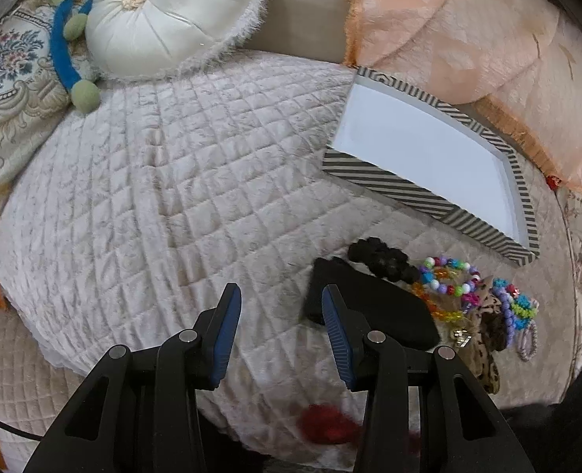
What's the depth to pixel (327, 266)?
175 mm
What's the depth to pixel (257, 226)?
215 mm
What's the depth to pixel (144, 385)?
61 mm
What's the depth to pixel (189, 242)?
201 mm
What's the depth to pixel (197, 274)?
189 mm
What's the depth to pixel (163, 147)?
247 mm
